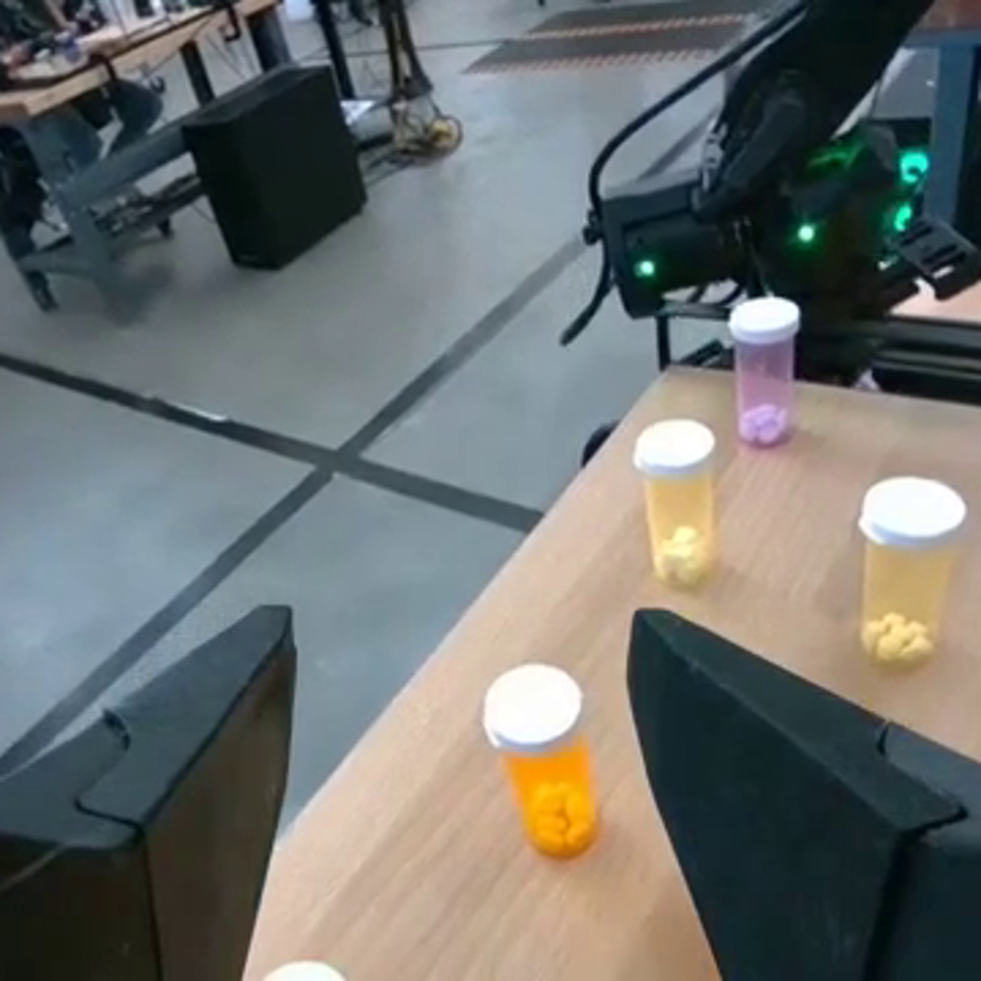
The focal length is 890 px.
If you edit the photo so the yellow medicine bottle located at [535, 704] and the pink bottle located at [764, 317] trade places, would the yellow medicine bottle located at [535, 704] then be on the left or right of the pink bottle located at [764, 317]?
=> Right.
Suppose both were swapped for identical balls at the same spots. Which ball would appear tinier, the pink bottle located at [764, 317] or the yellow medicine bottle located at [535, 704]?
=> The pink bottle.
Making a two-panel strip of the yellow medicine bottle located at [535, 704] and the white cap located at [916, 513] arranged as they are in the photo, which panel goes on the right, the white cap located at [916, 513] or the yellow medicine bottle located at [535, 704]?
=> The white cap.
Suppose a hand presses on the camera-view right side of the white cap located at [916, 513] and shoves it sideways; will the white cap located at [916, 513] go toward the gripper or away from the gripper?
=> Toward the gripper.
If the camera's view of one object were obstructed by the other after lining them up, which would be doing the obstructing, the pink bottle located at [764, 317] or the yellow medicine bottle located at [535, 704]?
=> The yellow medicine bottle.
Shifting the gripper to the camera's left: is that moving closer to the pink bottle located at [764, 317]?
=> No.
